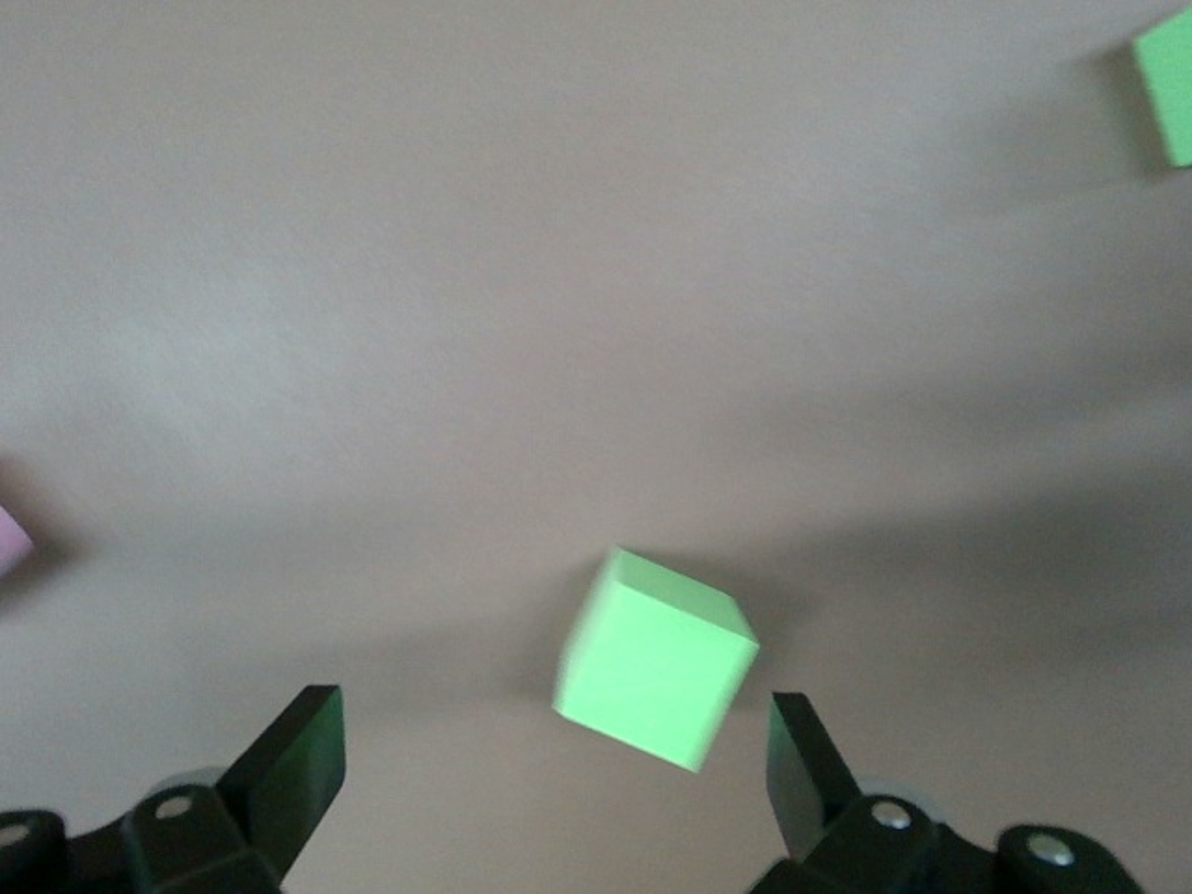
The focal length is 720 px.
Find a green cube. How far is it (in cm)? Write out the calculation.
Location: (654, 654)
Edge pixels: (620, 740), (691, 580)
Size in the image = sqrt((691 - 620)^2 + (740 - 580)^2) = 175 px
True size ≈ 7.5 cm
Distance from the camera = focal length * true size / size in the image = 720 * 7.5 / 175 = 30.9 cm
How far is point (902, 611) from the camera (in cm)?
34.6
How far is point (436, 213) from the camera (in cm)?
32.7
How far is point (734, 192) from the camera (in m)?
0.33
